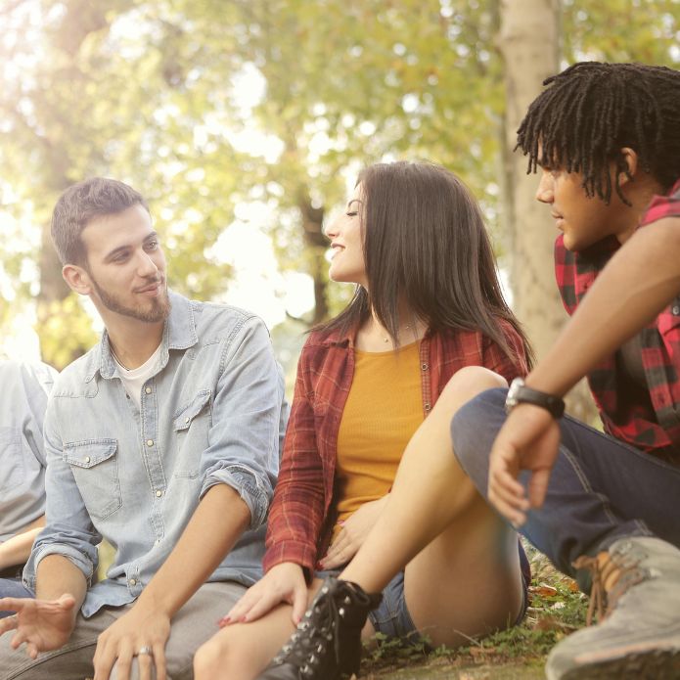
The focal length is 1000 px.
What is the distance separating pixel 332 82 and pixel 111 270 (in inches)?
280

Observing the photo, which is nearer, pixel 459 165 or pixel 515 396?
pixel 515 396

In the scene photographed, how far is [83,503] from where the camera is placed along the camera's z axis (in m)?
3.48

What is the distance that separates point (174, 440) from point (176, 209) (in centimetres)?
1108

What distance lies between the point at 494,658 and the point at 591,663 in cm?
94

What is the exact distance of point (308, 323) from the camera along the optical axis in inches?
706

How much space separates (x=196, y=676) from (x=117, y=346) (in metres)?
1.41

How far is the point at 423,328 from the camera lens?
124 inches

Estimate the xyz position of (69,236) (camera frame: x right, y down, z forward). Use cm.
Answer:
(-100, -38, 371)

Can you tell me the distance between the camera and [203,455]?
10.4 ft

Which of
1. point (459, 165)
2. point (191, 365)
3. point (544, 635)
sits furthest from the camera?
point (459, 165)

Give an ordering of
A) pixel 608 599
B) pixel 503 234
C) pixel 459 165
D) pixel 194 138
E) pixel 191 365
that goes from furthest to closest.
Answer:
pixel 194 138 > pixel 459 165 > pixel 503 234 > pixel 191 365 > pixel 608 599

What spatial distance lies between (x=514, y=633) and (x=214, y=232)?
12420 millimetres

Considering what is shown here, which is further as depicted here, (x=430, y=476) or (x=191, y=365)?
(x=191, y=365)

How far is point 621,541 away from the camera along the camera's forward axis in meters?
2.08

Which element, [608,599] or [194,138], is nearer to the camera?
[608,599]

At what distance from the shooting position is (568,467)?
7.45ft

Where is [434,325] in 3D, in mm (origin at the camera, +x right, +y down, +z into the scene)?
(294, -45, 3104)

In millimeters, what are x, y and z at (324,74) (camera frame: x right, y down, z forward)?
(-161, -2729, 10305)

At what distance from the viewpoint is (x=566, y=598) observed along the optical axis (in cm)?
344

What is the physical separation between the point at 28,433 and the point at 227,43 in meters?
10.8

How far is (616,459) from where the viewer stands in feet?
7.84

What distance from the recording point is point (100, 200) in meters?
3.65
